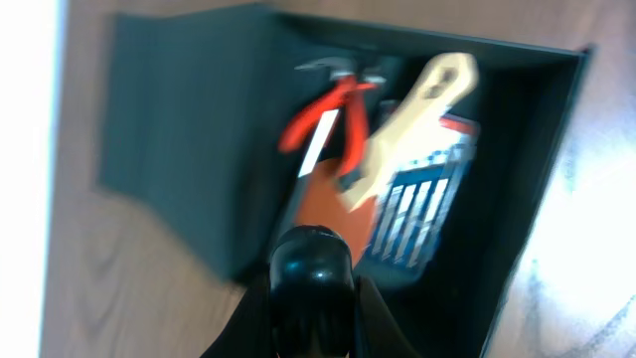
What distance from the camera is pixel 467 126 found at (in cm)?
24.5

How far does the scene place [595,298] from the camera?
0.766 feet

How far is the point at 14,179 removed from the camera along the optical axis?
0.372 meters

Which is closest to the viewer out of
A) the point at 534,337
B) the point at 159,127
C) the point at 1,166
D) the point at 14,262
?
the point at 534,337

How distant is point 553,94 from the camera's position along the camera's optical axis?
187mm

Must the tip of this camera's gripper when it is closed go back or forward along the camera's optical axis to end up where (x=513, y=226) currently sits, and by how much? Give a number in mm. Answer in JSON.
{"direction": "forward", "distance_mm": 109}

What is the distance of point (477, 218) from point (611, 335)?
0.405 feet

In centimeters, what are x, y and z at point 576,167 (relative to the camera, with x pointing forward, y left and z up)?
(22.8, -18.3, 0.9)

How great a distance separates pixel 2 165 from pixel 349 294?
45.7cm

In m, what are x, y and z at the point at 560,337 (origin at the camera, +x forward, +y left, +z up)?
(0.243, -0.183, -0.121)

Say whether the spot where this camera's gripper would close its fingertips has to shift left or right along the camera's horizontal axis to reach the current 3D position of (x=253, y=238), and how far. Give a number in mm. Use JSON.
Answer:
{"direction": "left", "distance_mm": 57}

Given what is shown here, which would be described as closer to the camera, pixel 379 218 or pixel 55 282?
pixel 379 218

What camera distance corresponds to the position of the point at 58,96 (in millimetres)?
386

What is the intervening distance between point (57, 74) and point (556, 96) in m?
0.499

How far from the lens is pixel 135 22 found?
1.110ft

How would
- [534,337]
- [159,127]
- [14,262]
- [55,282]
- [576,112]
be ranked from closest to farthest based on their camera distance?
[576,112] < [534,337] < [159,127] < [14,262] < [55,282]

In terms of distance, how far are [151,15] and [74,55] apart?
121mm

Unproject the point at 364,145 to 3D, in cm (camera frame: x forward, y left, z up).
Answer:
(23.9, -3.2, 2.5)

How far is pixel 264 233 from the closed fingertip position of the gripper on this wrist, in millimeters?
203

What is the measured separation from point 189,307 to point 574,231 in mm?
370

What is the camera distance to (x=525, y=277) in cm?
24.7

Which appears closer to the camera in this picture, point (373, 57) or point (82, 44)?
point (373, 57)

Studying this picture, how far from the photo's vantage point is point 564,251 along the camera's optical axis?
23.6 centimetres

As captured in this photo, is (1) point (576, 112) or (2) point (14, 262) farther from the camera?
(2) point (14, 262)

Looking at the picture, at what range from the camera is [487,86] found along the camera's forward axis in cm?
23.8

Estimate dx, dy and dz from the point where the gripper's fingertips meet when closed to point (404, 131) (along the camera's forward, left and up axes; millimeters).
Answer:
(133, -61, 67)
